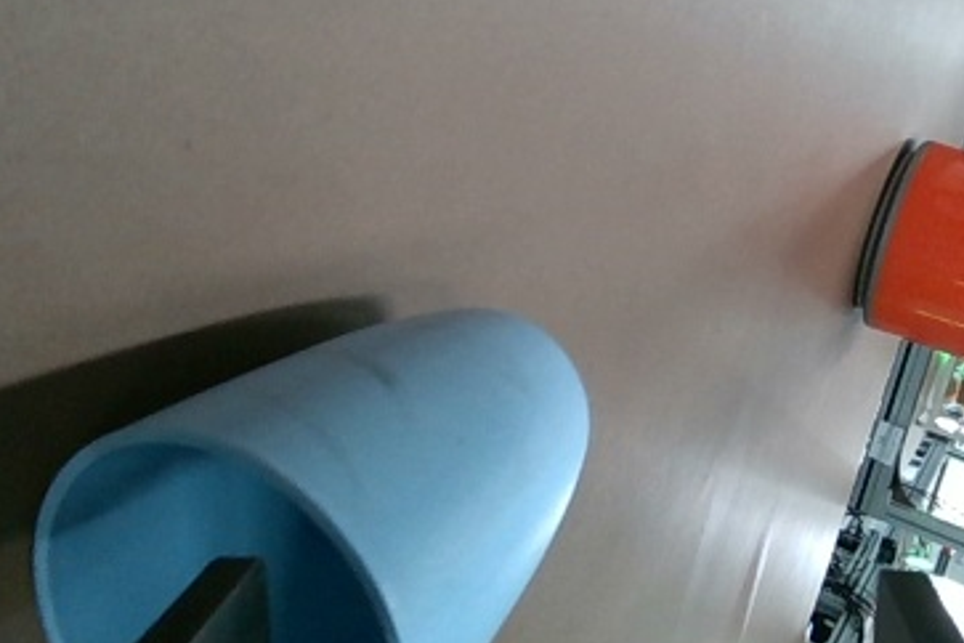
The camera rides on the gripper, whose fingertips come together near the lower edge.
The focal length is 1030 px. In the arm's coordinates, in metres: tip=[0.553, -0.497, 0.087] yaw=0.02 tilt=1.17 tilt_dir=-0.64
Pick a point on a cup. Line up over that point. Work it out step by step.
Cup: pixel (351, 503)
Going straight down, the gripper lands at: (424, 551)
Offset right in the image ≈ -0.005 m
Offset up in the image ≈ 0.013 m
Image right, in the arm's axes = (cos(yaw), sin(yaw)) = (cos(0.02), sin(0.02)) = (1.000, 0.020)
Image up, in the arm's axes = (-sin(yaw), cos(yaw)) = (-0.020, 1.000)
Move = offset right × image right + offset up × image up = -0.005 × (1.000, 0.020) + 0.013 × (-0.020, 1.000) = (-0.005, 0.013) m
Target = tip + move = (0.553, -0.497) + (-0.005, 0.013) = (0.548, -0.484) m
Distance to move = √((-0.005)² + 0.013²) = 0.014 m
Lined up to begin with (within 0.02 m)? 0.014 < 0.02, so yes
